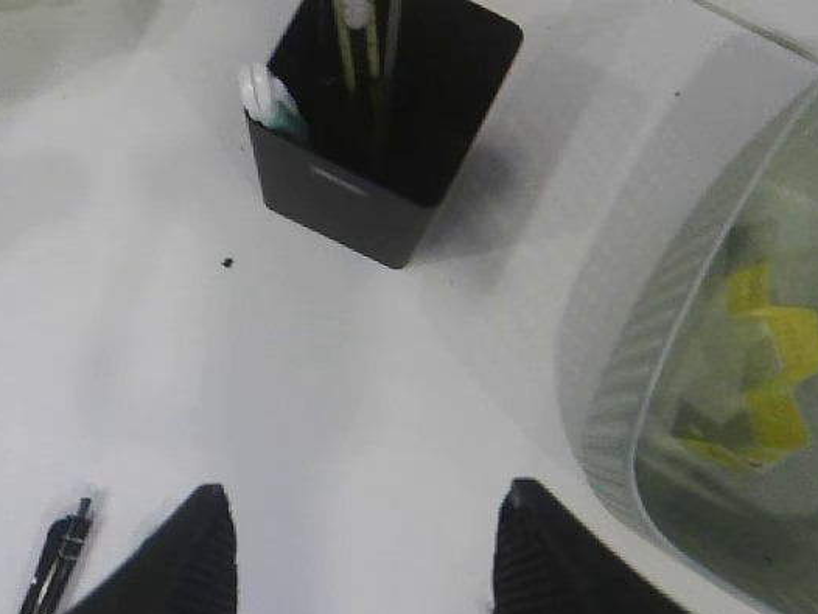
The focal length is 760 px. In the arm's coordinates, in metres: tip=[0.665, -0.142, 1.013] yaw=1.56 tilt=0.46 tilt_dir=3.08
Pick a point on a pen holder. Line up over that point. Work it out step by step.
Pen holder: at (366, 185)
Going straight down, the gripper lands at: (336, 417)
Gap right in the picture ≈ 0.009 m
Gap up in the picture ≈ 0.084 m
Picture right, in the arm's axes = (cos(yaw), sin(yaw)) = (cos(1.56), sin(1.56)) = (0.011, 1.000)
Picture up, in the arm's axes = (-sin(yaw), cos(yaw)) = (-1.000, 0.011)
Move = gap right * picture right + gap up * picture up = 0.009 * (0.011, 1.000) + 0.084 * (-1.000, 0.011) = (-0.084, 0.010) m
Goal = tip + move = (0.665, -0.142) + (-0.084, 0.010) = (0.581, -0.132) m
Distance to move = sqrt((-0.084)^2 + 0.010^2) = 0.085 m
Lined up already (within 0.02 m)? 0.085 >= 0.02, so no
